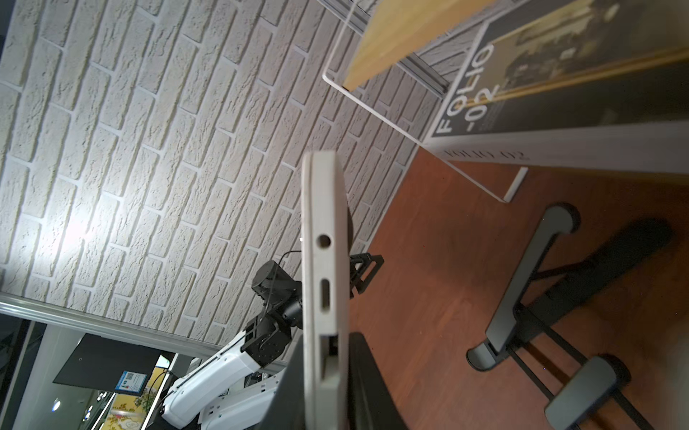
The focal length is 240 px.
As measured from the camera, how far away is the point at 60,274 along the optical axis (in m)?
0.650

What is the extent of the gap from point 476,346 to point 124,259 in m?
0.866

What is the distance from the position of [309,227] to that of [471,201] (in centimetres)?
50.7

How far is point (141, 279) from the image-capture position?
2.300 feet

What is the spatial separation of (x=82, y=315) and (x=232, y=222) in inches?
18.65

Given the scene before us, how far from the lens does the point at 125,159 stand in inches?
24.52

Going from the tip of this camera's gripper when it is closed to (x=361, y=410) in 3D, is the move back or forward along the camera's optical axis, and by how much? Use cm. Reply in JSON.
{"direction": "back", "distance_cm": 3.6}

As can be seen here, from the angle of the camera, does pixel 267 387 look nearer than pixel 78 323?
Yes

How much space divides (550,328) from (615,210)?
0.504 ft

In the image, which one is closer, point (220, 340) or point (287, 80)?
point (287, 80)

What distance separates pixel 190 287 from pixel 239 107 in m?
0.524

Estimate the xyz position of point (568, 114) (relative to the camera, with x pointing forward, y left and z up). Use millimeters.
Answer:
(179, -175, 67)

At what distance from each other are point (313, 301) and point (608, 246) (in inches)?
15.49

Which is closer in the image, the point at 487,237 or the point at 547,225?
the point at 547,225

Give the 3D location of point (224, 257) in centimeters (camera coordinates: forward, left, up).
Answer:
(74.3, 33.5, -13.2)

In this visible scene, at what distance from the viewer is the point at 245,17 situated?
0.614 meters

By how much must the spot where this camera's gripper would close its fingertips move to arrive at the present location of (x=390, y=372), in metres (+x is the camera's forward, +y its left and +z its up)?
(0.408, -0.118, -0.263)

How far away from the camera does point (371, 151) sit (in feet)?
2.520

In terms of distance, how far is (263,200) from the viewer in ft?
2.397

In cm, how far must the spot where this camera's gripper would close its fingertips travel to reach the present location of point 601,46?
26.8

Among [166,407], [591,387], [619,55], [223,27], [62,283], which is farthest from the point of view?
[62,283]

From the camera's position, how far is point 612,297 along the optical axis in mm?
268

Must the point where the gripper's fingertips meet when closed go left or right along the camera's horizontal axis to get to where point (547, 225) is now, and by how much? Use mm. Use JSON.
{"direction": "right", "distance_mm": 210}

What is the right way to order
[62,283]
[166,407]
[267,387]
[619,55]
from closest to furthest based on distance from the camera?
[619,55]
[166,407]
[267,387]
[62,283]

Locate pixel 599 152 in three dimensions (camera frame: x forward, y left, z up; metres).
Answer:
(0.172, -0.190, 0.039)

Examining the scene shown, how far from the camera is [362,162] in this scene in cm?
77.0

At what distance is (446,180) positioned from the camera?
570 millimetres
